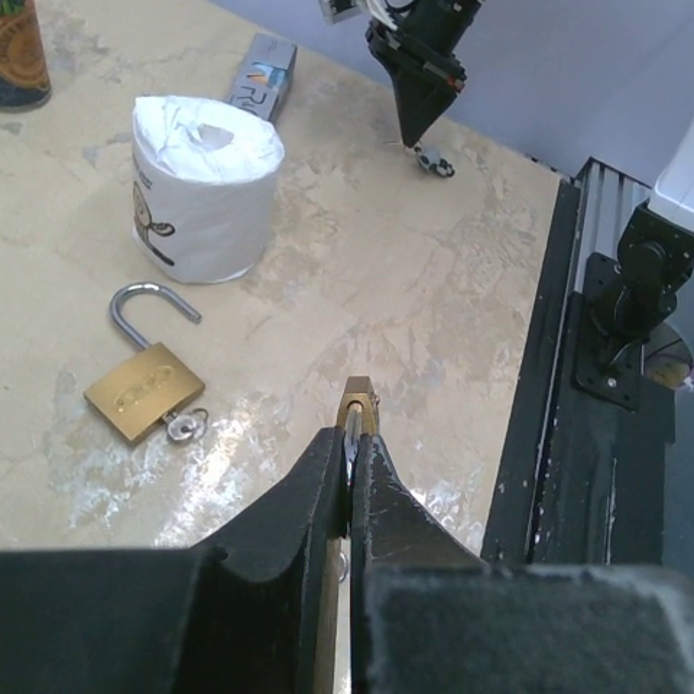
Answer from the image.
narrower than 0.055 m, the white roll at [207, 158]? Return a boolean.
False

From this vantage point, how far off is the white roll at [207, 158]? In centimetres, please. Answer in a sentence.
Seen from the camera, the white roll at [207, 158] lies at a depth of 40.1 cm.

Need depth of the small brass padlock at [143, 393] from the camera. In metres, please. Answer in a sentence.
The small brass padlock at [143, 393] lies at roughly 0.397 m from the camera.

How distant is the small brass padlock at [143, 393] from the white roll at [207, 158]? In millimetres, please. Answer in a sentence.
From the white roll at [207, 158] to the small brass padlock at [143, 393] it is 174 mm.

